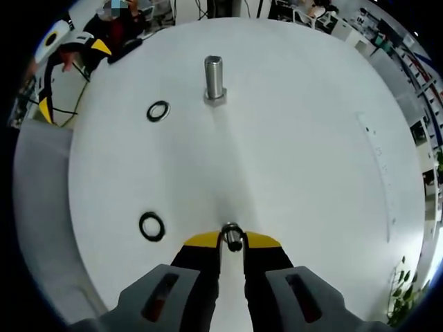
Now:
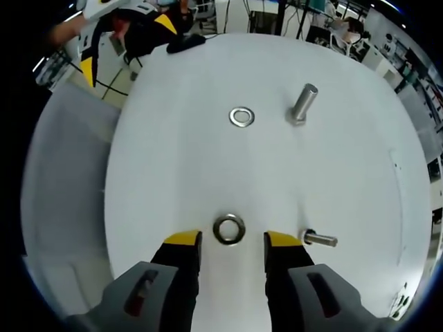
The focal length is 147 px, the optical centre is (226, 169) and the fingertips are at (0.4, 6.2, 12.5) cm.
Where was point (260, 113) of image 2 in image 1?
[176, 102]
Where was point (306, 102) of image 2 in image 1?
[215, 76]
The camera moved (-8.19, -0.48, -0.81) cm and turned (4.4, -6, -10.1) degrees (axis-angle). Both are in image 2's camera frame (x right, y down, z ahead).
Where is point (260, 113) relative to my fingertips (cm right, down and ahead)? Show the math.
In image 1: (176, 102)
Lens distortion: too large to triangulate
Estimated depth: about 20.0 cm
Right of the camera: about 4.9 cm
Down from the camera: about -8.1 cm
Offset = (right, down, depth) - fingertips = (4.9, -8.1, 20.0) - (0.4, 6.2, 12.5) = (4.5, -14.3, 7.5) cm
Would the fingertips close on that exact spot? no
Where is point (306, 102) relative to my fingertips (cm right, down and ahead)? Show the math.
In image 1: (215, 76)
Lens distortion: too large to triangulate
Estimated depth: about 14.9 cm
Right of the camera: about 9.9 cm
Down from the camera: about -8.4 cm
Offset = (right, down, depth) - fingertips = (9.9, -8.4, 14.9) - (0.4, 6.2, 12.5) = (9.5, -14.6, 2.4) cm
Would the fingertips close on that exact spot? no
